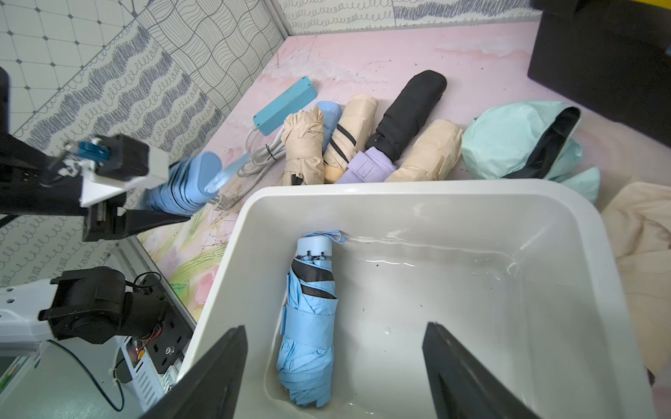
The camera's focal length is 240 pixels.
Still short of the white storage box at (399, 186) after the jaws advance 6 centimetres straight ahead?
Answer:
yes
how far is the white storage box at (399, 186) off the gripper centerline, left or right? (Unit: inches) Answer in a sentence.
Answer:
The sideways correction needed to align the end effector with the white storage box at (399, 186) is 2.2 inches to the right.
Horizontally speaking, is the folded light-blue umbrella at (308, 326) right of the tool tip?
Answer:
no
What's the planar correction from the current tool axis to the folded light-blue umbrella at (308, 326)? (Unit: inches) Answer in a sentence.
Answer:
In the gripper's frame, pointing the fingers straight at the folded light-blue umbrella at (308, 326) calls for a shift of 1.1 inches to the left and 5.6 inches down.
